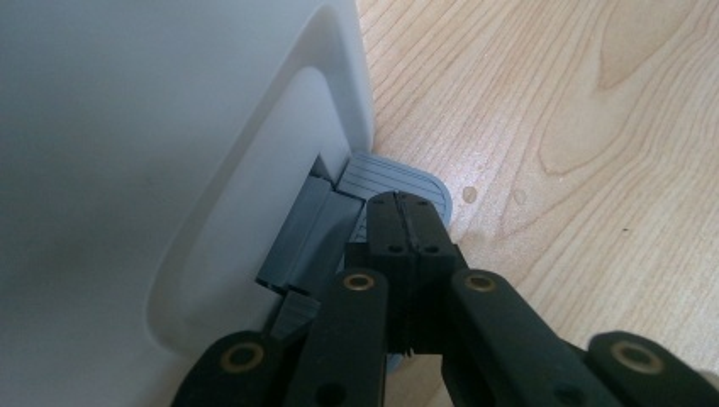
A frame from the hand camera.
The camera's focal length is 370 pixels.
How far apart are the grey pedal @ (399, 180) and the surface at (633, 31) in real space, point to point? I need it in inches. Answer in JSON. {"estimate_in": 4.5}
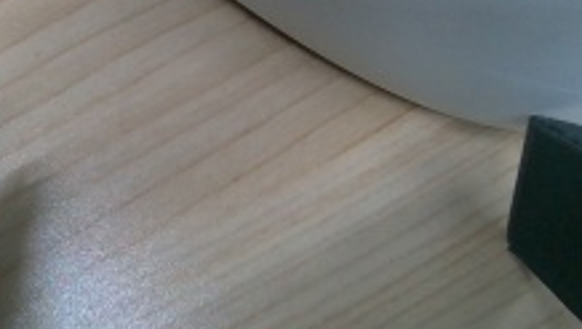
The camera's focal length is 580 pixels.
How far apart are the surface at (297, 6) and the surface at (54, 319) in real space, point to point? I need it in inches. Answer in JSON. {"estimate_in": 2.8}
